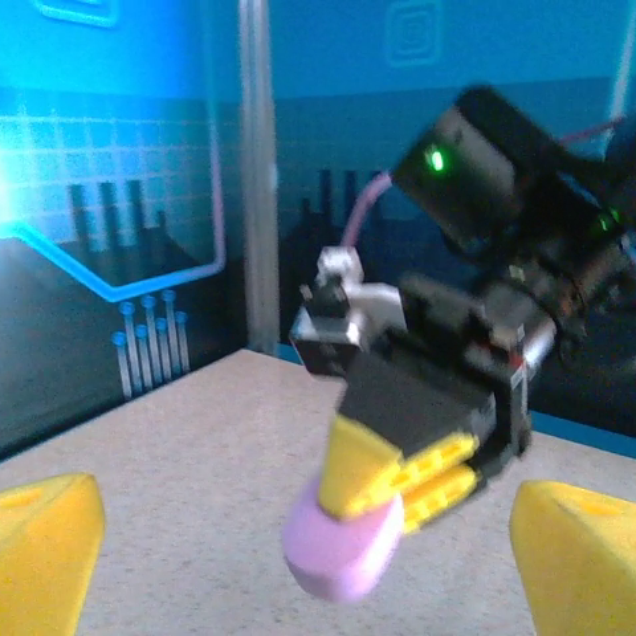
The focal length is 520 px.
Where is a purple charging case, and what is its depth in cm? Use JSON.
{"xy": [338, 550], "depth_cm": 19.1}
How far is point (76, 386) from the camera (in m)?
0.674
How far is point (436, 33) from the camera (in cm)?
64.2
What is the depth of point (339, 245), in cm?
81.0
